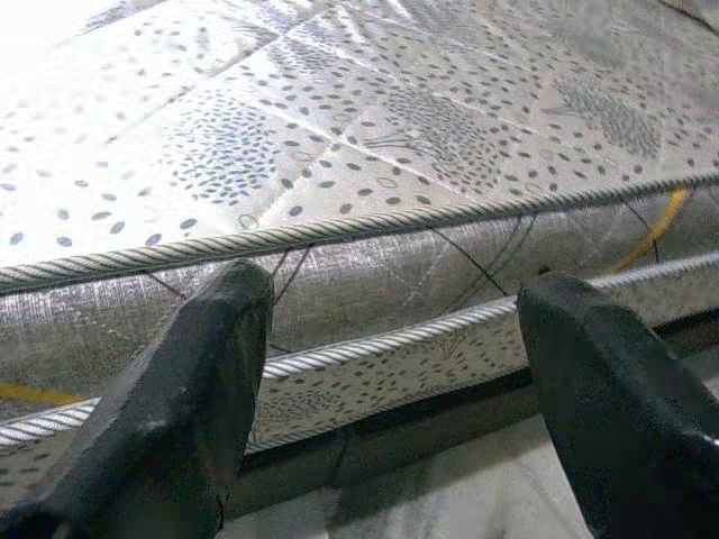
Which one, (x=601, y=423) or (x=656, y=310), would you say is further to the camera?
(x=656, y=310)

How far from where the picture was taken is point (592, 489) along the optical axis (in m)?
0.072

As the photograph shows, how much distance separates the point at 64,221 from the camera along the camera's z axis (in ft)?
0.705

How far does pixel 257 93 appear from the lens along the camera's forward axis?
0.308 meters

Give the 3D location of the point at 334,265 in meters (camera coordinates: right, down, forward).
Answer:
(-0.014, 0.000, 0.236)

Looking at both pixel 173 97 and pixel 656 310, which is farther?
pixel 656 310

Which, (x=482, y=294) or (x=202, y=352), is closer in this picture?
(x=202, y=352)

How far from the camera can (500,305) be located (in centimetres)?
29.9

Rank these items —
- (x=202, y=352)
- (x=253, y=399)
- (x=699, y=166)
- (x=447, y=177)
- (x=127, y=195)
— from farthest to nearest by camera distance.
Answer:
(x=699, y=166), (x=447, y=177), (x=127, y=195), (x=253, y=399), (x=202, y=352)

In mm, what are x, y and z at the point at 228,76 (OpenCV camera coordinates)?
(-91, -130, 316)

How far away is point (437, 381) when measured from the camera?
0.359 m

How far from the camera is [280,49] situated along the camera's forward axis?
35.1 centimetres

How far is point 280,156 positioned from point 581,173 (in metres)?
0.205

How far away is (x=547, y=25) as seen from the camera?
19.20 inches

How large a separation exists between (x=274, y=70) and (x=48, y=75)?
0.141m

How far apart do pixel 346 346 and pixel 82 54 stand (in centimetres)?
26.2

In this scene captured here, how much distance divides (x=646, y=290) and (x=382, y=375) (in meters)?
0.239

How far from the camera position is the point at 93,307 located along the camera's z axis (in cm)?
19.9

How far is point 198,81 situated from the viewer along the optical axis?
0.307 metres

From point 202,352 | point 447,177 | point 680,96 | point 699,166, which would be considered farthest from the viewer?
point 680,96

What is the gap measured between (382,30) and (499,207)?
228 mm

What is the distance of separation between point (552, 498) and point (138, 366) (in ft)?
2.244

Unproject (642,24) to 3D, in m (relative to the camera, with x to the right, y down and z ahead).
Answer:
(0.340, -0.292, 0.556)
